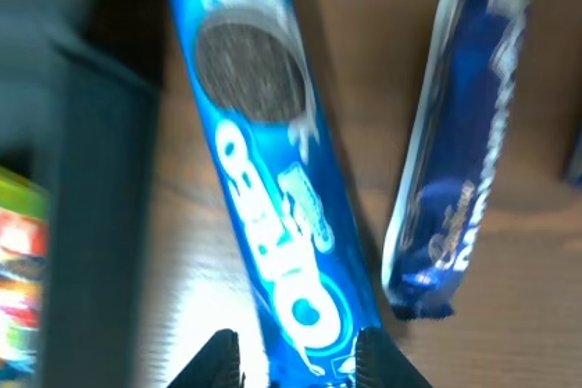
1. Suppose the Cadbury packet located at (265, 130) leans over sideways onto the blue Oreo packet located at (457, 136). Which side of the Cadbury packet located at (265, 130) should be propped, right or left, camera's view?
right
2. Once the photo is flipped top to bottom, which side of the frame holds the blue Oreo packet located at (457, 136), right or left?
right
